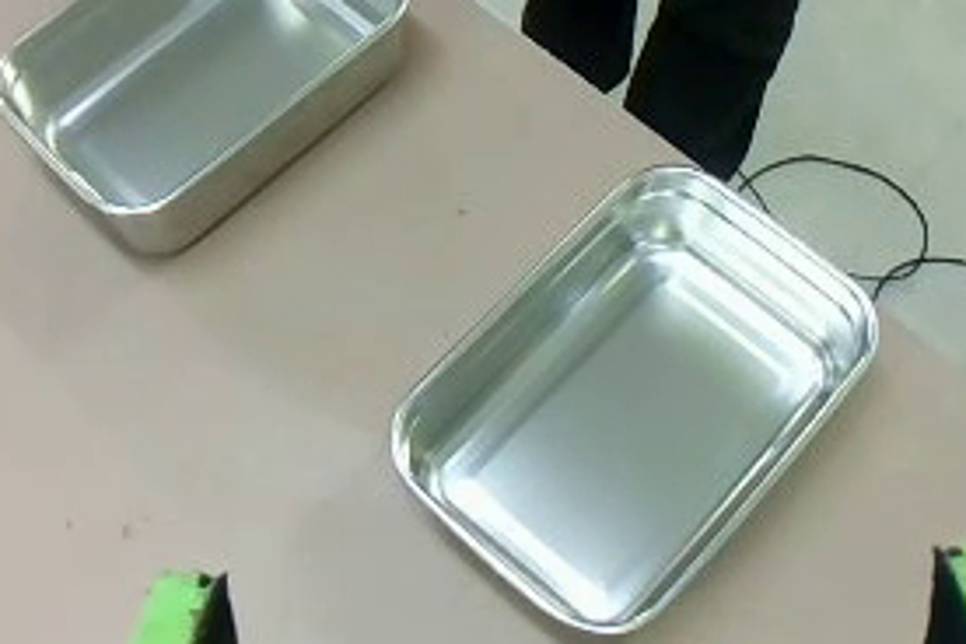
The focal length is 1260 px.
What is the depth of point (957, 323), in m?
1.556
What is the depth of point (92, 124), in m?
0.608
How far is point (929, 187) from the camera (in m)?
1.654
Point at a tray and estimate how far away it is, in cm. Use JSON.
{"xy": [628, 407], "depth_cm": 54.4}
